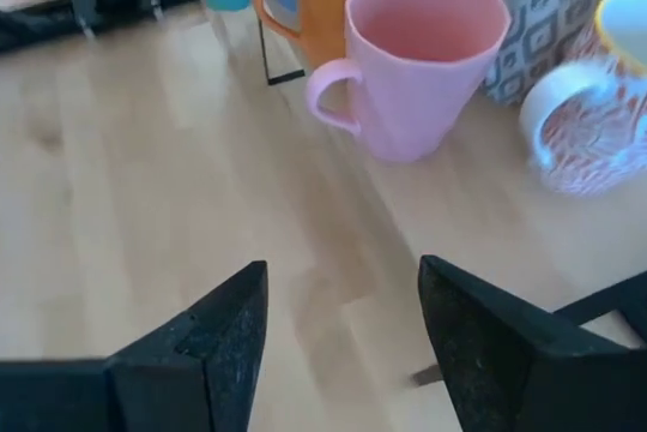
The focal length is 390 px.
the pink mug at 418,72 left/right from fingers (inches; count right as positive): 1.8
the pink mug at 418,72 forward offset from the fingertips along the tool axis (inches): 4.5
fingertip move to the patterned white mug at 604,120 (inches; positive means right and down and forward): [5.8, -1.2, 4.4]
vertical gripper jog to the pink mug at 418,72 in wrist frame (inches; positive means down): -2.1
